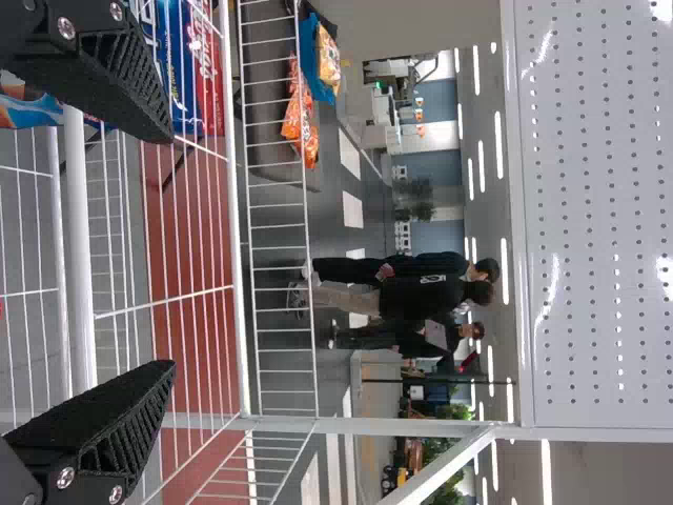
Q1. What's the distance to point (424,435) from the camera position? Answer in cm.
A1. about 50 centimetres

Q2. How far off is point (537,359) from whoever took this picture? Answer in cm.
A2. about 47 centimetres

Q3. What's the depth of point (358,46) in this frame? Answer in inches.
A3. about 80 inches

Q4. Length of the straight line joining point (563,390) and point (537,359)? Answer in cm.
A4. about 5 centimetres

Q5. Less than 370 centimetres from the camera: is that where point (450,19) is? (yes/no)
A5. yes

